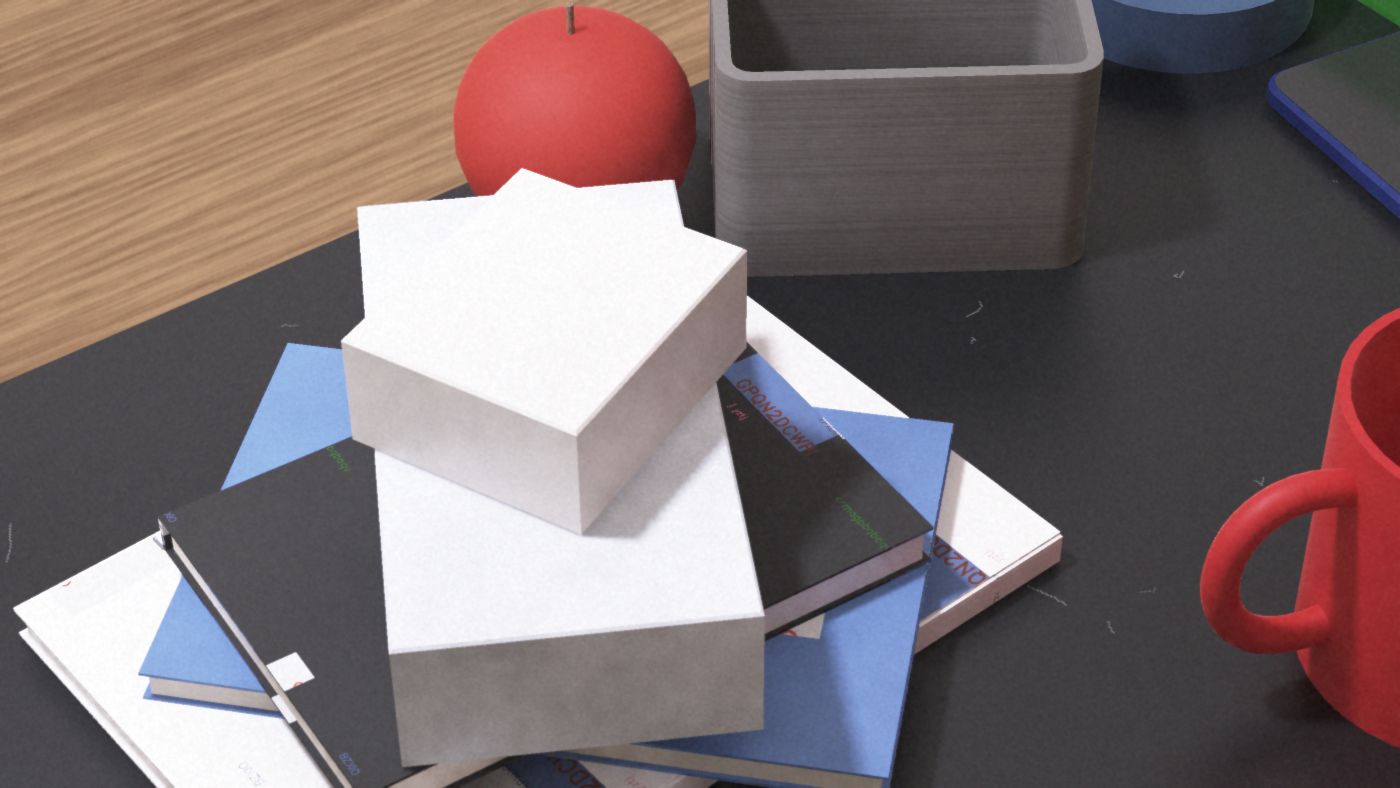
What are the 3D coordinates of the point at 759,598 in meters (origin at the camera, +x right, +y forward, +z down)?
(0.014, 0.679, 0.049)

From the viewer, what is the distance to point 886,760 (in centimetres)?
71.3

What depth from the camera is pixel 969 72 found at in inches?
33.14

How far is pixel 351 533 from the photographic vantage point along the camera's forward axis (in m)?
0.76

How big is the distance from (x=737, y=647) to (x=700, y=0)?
197.8cm

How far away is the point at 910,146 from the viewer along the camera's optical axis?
2.812 feet

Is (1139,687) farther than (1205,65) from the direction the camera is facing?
No

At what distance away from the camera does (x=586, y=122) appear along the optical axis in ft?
2.80

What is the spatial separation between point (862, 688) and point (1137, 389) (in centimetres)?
16.6

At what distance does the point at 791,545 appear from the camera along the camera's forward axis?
2.465 ft

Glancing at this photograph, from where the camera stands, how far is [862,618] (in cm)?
74.9

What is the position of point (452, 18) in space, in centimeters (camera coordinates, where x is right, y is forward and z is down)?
(-22.5, 259.6, -34.1)

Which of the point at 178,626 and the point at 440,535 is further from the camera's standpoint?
the point at 178,626

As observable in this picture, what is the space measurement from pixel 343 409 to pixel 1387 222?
33.8 centimetres

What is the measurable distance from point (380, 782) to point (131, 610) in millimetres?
113

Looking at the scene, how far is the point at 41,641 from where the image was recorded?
0.77 metres

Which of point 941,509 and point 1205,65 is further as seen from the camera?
point 1205,65
